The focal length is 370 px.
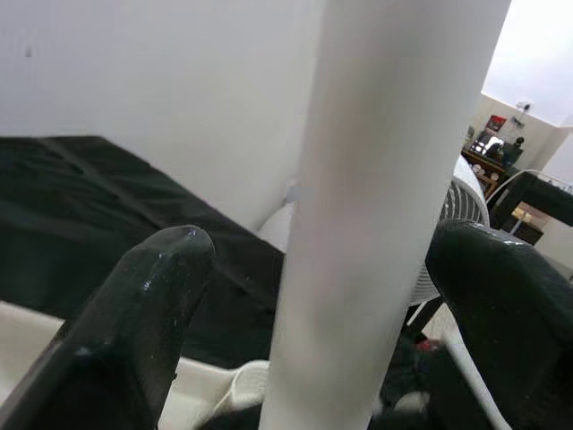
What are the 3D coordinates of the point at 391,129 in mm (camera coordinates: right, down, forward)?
(19, -16, 68)

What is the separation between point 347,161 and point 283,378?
0.06m

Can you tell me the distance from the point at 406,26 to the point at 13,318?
30.3cm

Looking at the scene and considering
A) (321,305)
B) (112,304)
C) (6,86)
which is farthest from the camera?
(6,86)

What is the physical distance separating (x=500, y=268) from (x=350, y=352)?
1.49 inches

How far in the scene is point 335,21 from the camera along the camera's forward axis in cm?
6.8

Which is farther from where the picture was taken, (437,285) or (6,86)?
(6,86)

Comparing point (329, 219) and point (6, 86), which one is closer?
point (329, 219)

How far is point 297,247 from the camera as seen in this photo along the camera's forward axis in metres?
0.09

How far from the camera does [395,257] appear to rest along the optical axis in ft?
0.26

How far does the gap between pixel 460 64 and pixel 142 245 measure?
74 millimetres

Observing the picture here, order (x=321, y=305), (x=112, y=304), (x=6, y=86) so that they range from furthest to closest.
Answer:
(x=6, y=86) → (x=321, y=305) → (x=112, y=304)

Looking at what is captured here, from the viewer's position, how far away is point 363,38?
6.5 cm

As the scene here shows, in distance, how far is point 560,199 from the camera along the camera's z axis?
0.65 m

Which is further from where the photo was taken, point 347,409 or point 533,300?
point 347,409

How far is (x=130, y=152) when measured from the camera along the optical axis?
61.2 cm

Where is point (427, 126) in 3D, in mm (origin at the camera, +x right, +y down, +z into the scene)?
(26, -16, 68)

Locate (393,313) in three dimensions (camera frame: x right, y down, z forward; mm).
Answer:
(24, 24, 87)

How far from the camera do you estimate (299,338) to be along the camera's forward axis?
8.9 cm

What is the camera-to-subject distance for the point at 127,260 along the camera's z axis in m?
0.07

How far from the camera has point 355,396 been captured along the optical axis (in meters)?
0.09

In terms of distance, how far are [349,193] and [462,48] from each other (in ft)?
0.11

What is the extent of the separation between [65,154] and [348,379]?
0.56 metres
